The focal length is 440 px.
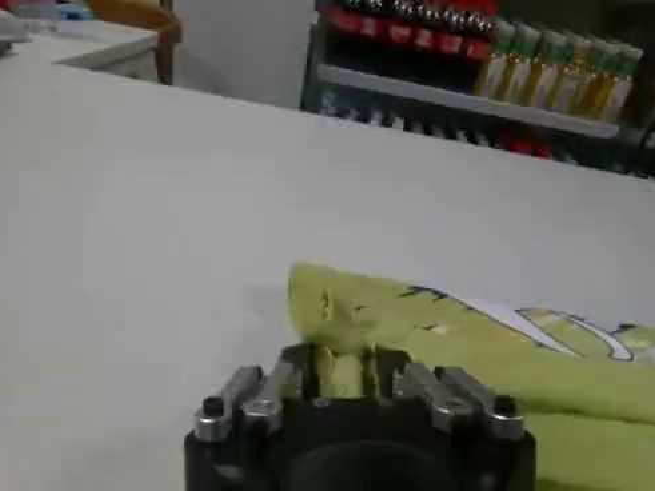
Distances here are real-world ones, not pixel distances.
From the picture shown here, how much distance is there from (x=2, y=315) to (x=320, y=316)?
16.3 cm

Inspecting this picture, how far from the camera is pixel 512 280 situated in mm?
335

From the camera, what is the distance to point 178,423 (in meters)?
0.187

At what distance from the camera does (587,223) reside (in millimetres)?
454

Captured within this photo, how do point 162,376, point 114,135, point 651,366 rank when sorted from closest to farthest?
point 162,376 → point 651,366 → point 114,135

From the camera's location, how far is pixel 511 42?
1211 mm

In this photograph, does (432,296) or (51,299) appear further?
(432,296)

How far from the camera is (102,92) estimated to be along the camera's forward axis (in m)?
0.522

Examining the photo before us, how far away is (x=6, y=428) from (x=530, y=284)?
12.92 inches

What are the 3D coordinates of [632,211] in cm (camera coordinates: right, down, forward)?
(34.9, -3.9, 50.7)

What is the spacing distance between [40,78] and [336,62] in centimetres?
88.3

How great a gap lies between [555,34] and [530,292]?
117.5cm

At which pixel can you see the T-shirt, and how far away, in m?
(531,360), 0.242 m

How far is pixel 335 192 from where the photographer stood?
407 mm

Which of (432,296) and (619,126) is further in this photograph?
(619,126)

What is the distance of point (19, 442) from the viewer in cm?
16.7

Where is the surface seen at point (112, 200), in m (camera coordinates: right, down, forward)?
(-0.162, -0.034, 0.327)

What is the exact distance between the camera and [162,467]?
0.556 feet
